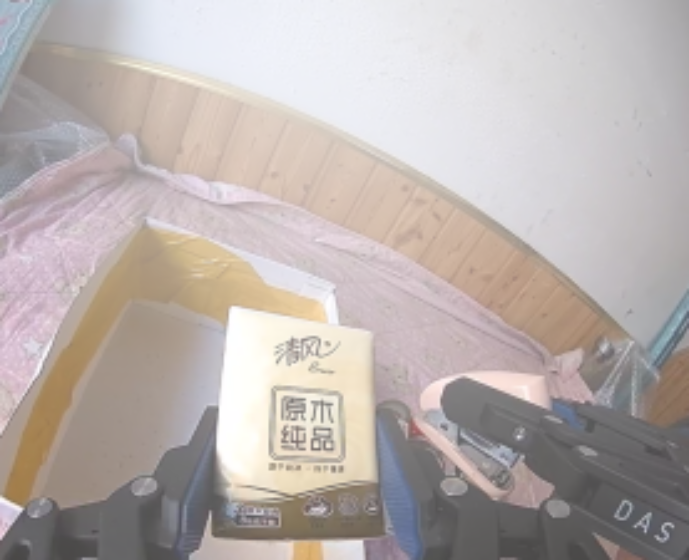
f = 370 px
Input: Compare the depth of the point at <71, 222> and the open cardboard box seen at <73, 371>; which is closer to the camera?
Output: the open cardboard box seen at <73, 371>
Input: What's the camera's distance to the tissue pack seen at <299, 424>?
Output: 10.1 cm
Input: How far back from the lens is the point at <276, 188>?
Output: 70.3 cm
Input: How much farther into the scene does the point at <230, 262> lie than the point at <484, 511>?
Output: 31.1 cm
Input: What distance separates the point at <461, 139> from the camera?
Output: 66.4 cm
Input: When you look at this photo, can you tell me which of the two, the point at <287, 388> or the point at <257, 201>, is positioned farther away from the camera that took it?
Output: the point at <257, 201>
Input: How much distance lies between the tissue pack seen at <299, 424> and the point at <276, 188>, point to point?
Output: 65.4 cm
